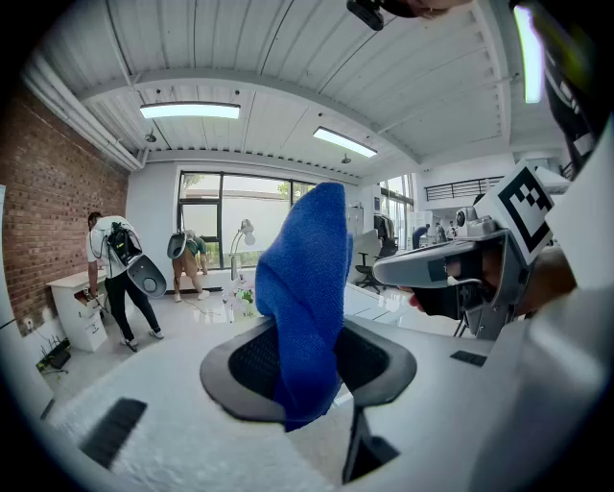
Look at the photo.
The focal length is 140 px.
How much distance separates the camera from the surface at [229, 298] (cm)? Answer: 49.3 cm
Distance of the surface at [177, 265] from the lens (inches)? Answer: 73.2 in
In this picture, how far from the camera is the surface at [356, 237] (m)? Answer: 3.653 m
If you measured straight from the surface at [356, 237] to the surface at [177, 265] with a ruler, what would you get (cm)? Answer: 384.5 cm
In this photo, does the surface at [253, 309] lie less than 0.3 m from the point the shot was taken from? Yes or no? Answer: no
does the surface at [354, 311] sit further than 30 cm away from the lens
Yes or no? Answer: yes
